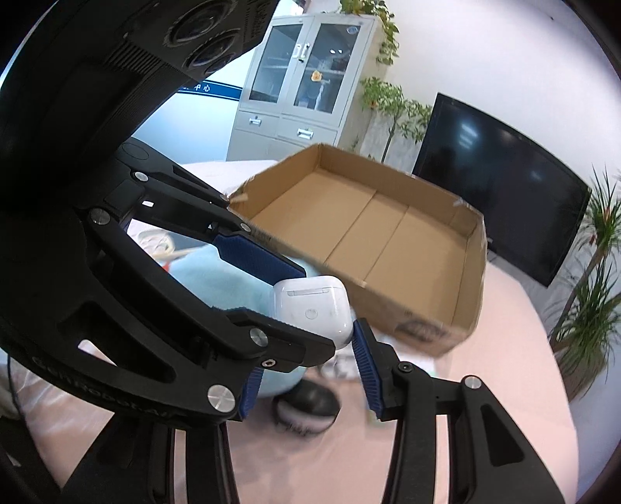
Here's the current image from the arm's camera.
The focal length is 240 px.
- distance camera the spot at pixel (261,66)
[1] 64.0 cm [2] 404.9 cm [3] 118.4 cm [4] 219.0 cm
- 3
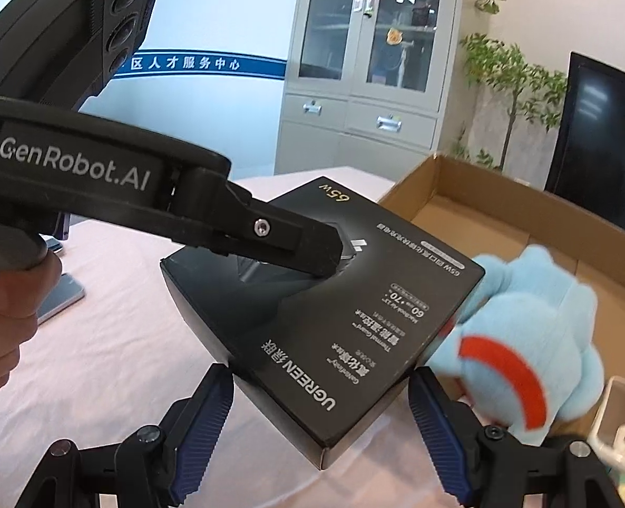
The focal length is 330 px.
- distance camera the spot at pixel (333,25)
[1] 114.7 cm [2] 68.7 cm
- 1
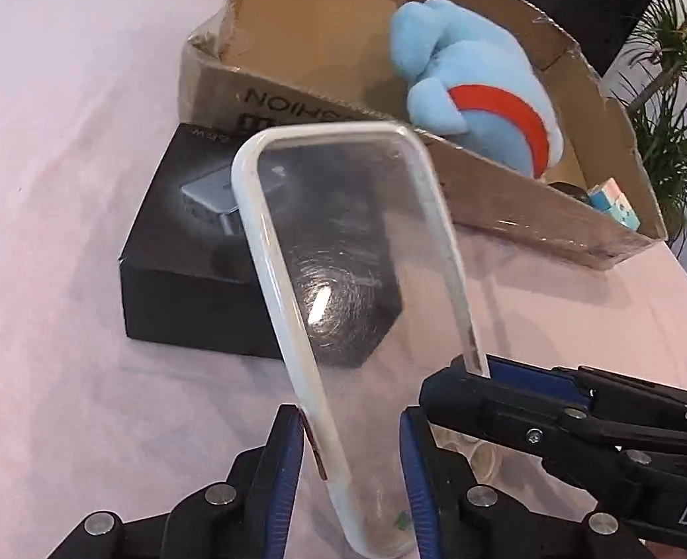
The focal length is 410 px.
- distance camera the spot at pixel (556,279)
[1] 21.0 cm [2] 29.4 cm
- 2
